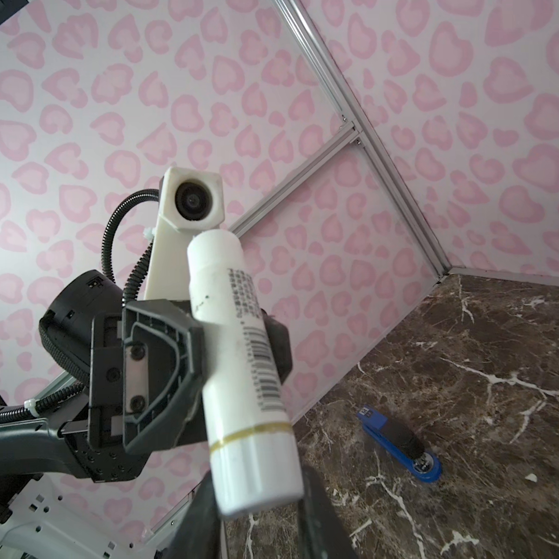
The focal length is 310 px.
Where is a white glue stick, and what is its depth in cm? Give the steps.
Location: (244, 338)
Opposite edges: (212, 229), (263, 509)
Apparent size = √((263 - 212)² + (509 - 229)²) = 285 px
Real size ≈ 9.0 cm
Depth = focal length × real size / apparent size = 310 × 9.0 / 285 = 9.8 cm
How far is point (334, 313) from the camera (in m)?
0.778
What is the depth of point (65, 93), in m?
0.623
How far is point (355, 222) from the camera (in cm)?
76.3
